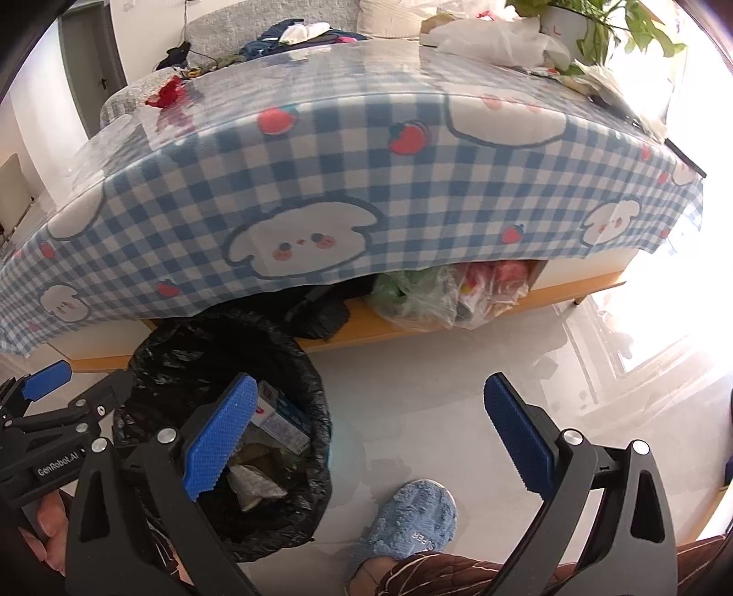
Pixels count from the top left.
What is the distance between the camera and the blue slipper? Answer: Around 31.2 centimeters.
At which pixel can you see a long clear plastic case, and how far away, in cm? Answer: I can't answer that: there isn't a long clear plastic case in the photo.
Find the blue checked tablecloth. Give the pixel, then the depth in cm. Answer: (366, 183), 17.5 centimeters
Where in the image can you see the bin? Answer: (206, 339)
